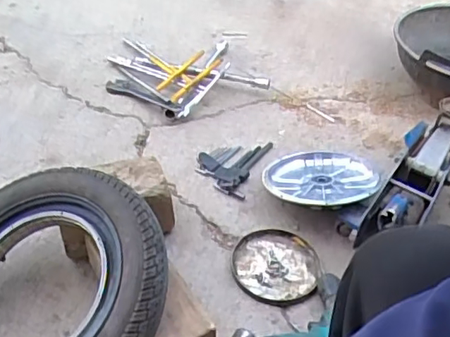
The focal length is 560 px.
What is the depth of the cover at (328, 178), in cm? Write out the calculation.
Opposite edges: (261, 178), (381, 178)
Physical span ≈ 22.3 cm
Span in the image = 381 - 261 = 120 px
Depth = focal length × physical span / span in the image = 560 × 22.3 / 120 = 104.1 cm
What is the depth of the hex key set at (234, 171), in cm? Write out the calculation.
Opposite edges: (198, 153), (266, 153)
Physical span ≈ 13.7 cm
Span in the image = 266 - 198 = 68 px
Depth = focal length × physical span / span in the image = 560 × 13.7 / 68 = 112.8 cm
